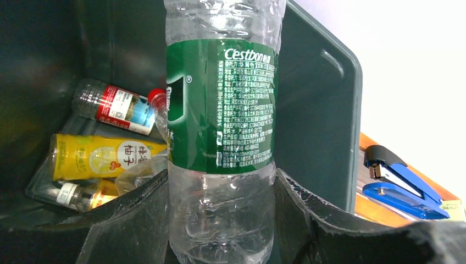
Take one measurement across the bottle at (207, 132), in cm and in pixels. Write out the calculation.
Physical size ~ 5.2 cm
Edge pixels: (167, 132), (273, 132)
Size in pixels = 273 - 167 = 106 px
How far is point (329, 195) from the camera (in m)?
0.212
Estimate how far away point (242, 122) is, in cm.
10.4
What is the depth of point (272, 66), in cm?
11.3
